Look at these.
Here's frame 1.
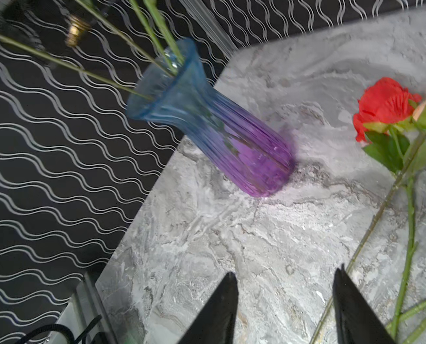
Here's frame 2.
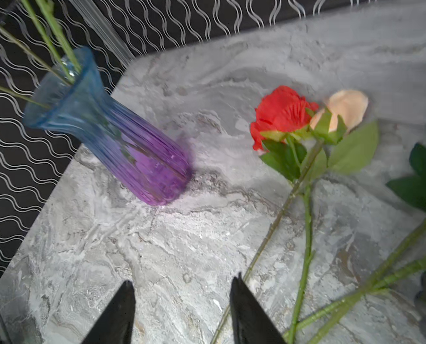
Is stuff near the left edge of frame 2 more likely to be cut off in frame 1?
no

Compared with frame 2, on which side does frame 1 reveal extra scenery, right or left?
left

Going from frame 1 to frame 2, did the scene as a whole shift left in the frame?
yes

